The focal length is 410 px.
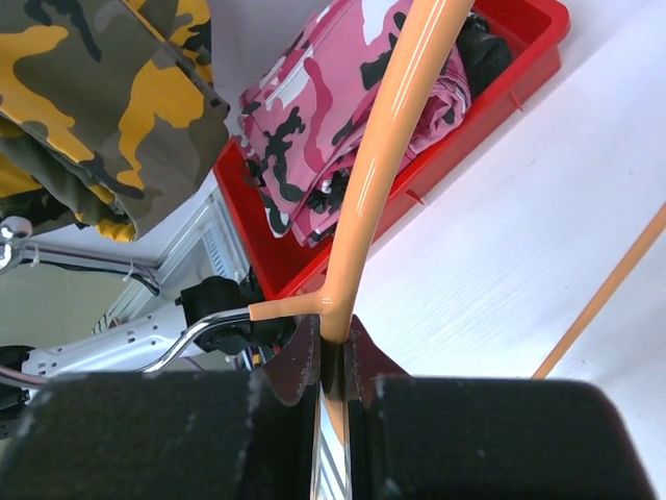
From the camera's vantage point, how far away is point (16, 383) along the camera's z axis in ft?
1.478

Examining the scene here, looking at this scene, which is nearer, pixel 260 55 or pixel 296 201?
pixel 296 201

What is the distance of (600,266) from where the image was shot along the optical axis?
36.6 centimetres

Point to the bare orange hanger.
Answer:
(390, 156)

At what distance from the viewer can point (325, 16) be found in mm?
452

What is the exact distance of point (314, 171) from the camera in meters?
0.417

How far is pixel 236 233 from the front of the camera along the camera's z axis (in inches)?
27.66

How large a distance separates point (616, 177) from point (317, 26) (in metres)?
0.351

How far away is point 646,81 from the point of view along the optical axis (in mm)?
367

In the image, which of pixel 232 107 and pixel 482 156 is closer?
pixel 482 156

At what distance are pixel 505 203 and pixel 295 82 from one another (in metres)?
0.283

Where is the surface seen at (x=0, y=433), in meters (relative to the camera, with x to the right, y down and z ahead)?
(-0.384, 0.194, 0.458)

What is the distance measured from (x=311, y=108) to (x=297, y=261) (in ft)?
0.674

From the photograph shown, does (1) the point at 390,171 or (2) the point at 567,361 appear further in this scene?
(2) the point at 567,361

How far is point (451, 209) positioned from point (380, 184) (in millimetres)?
399

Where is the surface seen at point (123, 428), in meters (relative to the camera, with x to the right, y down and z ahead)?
(-0.019, 0.015, 0.036)

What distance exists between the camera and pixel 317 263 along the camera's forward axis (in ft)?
1.565

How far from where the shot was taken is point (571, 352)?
14.56 inches
